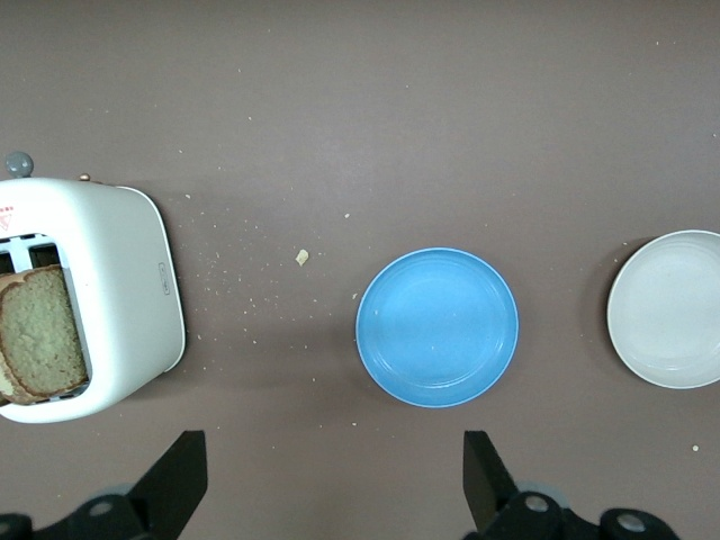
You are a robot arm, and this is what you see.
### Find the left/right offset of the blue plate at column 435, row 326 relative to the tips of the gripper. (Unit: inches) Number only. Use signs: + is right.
+4.0

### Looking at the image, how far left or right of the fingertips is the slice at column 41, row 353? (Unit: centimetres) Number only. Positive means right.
-28.2

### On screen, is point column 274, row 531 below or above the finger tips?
below

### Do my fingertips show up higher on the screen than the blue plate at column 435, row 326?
no

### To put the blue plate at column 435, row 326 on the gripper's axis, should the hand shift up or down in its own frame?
down

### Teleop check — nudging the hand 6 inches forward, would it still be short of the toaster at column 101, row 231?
yes

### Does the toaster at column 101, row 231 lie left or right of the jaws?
left

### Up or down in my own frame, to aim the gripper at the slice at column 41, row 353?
down

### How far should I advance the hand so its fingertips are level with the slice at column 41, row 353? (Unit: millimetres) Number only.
224

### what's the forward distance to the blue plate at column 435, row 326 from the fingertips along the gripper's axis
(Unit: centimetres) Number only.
38.4

